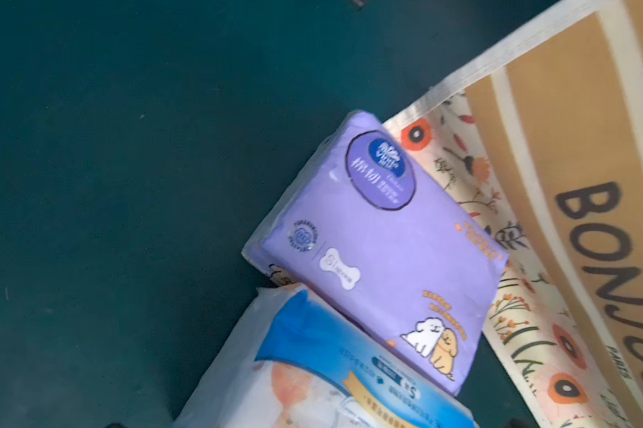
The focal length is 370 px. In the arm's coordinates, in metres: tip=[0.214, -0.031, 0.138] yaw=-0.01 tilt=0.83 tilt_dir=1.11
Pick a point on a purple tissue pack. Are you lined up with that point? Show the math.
Purple tissue pack: pixel (364, 232)
Where the gripper would land if it went straight down: (254, 372)
Error right in the image: about 0.056 m
Error up in the image: about 0.057 m
Image right, in the arm's axes = (cos(yaw), sin(yaw)) = (cos(-0.01), sin(-0.01)) = (1.000, -0.010)
Image up, in the arm's axes = (-sin(yaw), cos(yaw)) = (0.010, 1.000)
Move = error right * image right + error up * image up = 0.056 * (1.000, -0.010) + 0.057 * (0.010, 1.000) = (0.057, 0.056) m
Goal = tip + move = (0.214, -0.031) + (0.057, 0.056) = (0.271, 0.025) m
Length of the move = sqrt(0.057^2 + 0.056^2) = 0.080 m
Lined up (within 0.02 m)? 0.080 >= 0.02, so no
